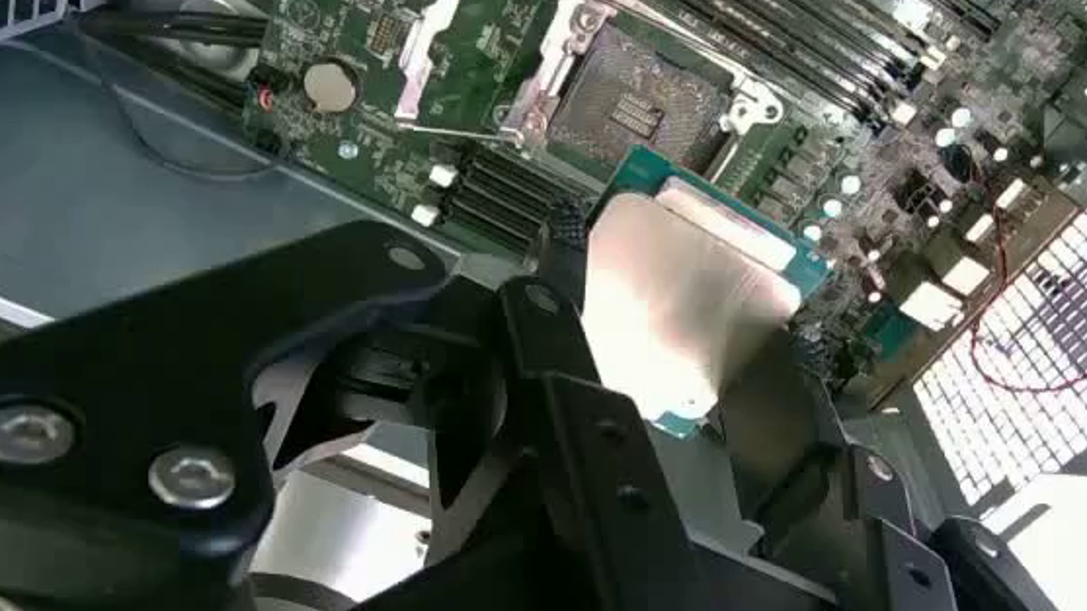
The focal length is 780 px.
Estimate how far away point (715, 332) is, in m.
0.152
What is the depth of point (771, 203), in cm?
33.2
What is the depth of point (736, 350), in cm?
15.3
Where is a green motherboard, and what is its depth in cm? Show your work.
Pixel: (847, 59)
Opposite edges: (250, 130), (1043, 130)
Size in the image = 1043 - 250 = 793 px
Actual size ≈ 32.9 cm
Depth = focal length * actual size / size in the image = 780 * 32.9 / 793 = 32.4 cm
